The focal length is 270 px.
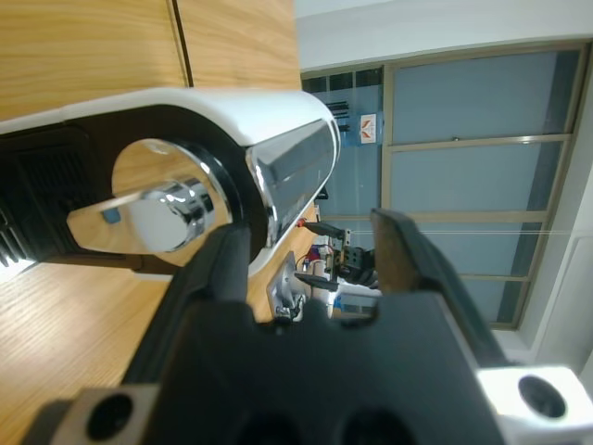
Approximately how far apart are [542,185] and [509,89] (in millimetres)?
839

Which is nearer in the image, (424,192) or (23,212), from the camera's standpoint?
(23,212)

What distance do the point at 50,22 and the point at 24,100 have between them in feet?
0.23

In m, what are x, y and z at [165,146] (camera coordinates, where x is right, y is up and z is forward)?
(-0.058, 0.040, 0.117)

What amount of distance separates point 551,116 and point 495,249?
3.845 feet

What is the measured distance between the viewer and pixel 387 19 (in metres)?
1.82

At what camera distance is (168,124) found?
122mm

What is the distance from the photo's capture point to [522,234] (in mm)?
2468

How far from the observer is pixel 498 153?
88.25 inches

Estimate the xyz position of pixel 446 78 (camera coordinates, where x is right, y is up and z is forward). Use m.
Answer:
(1.101, 1.243, 2.100)

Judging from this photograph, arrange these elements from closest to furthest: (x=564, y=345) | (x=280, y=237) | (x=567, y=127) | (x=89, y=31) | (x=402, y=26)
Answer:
(x=280, y=237) < (x=89, y=31) < (x=402, y=26) < (x=567, y=127) < (x=564, y=345)

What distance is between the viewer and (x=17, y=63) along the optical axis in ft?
0.62

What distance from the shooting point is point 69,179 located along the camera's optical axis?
14.8cm

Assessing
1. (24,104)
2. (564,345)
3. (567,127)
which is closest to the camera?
(24,104)

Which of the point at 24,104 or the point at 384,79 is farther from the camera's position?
the point at 384,79

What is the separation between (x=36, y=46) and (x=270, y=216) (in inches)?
9.61

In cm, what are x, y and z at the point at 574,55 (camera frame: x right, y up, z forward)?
(192.9, 131.2, 184.1)

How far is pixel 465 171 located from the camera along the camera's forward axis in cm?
236.0

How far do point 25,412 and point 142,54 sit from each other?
1.152 ft

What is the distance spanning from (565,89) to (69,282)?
295.9 centimetres

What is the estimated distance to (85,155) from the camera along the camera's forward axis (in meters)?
0.14

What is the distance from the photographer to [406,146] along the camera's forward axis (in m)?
2.38

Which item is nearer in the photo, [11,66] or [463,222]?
[11,66]
